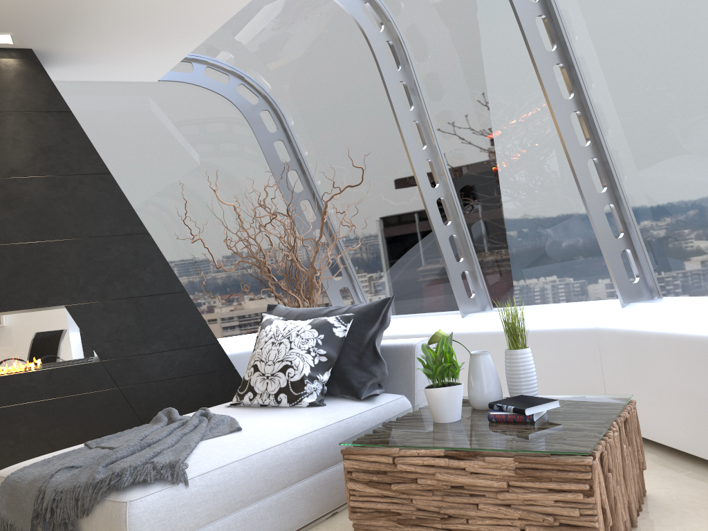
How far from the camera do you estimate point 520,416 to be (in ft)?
7.87

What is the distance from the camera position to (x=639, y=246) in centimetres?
375

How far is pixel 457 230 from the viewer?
4.69 m

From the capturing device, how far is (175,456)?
93.7 inches

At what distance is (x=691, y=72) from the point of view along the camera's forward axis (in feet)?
9.43

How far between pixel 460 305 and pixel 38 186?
10.0 ft

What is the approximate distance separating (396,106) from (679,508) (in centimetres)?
303

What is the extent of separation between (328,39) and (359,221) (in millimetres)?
1550

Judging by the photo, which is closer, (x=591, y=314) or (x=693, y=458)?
(x=693, y=458)

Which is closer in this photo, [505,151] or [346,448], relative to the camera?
[346,448]

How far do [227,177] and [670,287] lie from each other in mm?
3647

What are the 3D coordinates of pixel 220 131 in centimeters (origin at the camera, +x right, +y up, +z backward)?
(-120, 120, -549)

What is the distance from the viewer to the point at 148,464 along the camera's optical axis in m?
2.25

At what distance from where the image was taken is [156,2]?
372 centimetres

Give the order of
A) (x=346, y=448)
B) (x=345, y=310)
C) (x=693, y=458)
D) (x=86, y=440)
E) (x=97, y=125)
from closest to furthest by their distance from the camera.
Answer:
1. (x=346, y=448)
2. (x=693, y=458)
3. (x=345, y=310)
4. (x=86, y=440)
5. (x=97, y=125)

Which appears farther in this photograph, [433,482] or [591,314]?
[591,314]

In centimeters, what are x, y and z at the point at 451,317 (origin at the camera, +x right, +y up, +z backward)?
(75, -40, -476)

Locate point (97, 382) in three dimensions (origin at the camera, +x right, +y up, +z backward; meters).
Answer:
(-1.71, -0.78, -4.10)

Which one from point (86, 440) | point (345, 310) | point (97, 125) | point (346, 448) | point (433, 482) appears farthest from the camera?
point (97, 125)

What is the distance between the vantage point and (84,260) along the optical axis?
163 inches

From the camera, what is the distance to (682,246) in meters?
3.42

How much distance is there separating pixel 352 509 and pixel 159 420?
3.67 feet

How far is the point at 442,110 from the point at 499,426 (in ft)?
8.84
